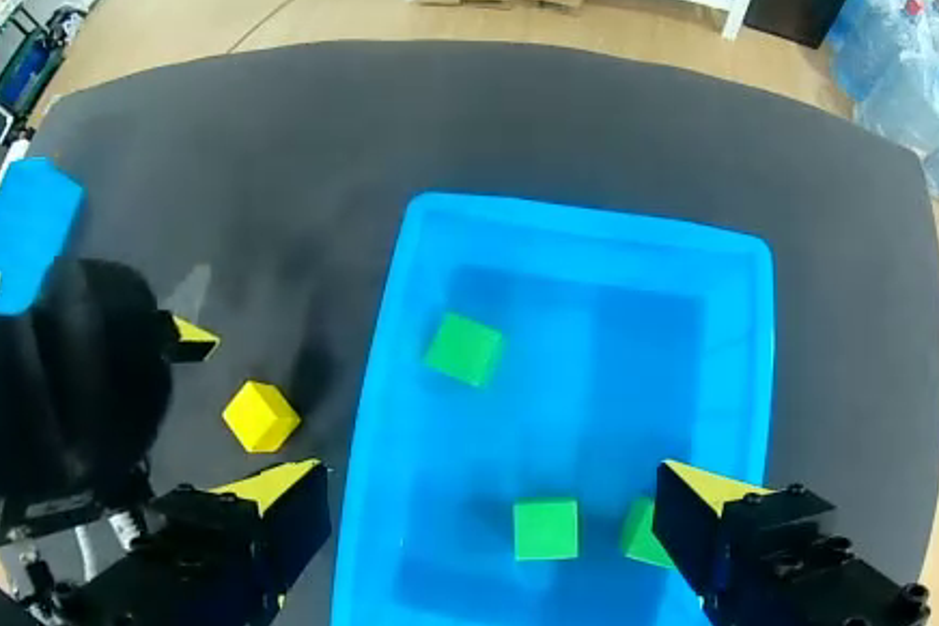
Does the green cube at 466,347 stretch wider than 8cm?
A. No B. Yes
A
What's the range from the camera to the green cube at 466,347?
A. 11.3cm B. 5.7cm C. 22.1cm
C
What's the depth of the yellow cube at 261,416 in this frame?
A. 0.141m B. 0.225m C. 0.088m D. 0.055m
B
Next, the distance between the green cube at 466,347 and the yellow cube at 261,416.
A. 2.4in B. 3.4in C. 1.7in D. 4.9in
D
